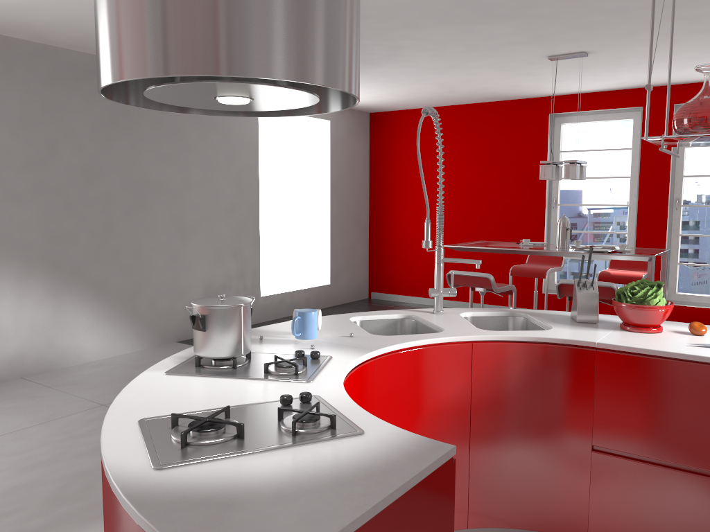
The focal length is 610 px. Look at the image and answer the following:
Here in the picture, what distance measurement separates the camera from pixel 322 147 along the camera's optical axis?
26.0ft

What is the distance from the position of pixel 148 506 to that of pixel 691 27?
15.3 ft

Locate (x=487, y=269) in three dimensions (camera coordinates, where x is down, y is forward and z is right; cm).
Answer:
(4, 773, 166)

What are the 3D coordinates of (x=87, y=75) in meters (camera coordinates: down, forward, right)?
(-1.59, 5.10, -2.22)

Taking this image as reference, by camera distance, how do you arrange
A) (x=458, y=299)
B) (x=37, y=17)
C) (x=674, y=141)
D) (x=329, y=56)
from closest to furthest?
1. (x=329, y=56)
2. (x=674, y=141)
3. (x=37, y=17)
4. (x=458, y=299)

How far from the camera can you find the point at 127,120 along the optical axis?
544cm

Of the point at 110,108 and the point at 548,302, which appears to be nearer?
the point at 110,108

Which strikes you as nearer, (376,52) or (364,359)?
(364,359)

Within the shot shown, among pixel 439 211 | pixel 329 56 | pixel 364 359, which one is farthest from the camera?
pixel 439 211

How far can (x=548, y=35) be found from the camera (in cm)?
449

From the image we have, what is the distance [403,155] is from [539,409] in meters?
6.23

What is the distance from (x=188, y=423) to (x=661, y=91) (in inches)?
258

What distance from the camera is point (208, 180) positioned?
6243 mm

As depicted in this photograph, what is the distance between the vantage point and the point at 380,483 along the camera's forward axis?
1.13 m

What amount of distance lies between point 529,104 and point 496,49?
8.24 ft

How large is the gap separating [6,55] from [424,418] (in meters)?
4.22

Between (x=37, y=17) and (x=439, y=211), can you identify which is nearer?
(x=439, y=211)

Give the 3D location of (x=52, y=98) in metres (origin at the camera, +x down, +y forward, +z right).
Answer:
(-1.33, 4.88, -2.40)

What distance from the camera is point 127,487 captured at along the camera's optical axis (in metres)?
1.11

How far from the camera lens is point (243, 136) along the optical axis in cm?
659

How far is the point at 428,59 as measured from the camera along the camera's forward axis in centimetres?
529

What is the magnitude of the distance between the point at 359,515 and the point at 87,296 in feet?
15.7

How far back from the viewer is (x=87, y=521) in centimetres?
268
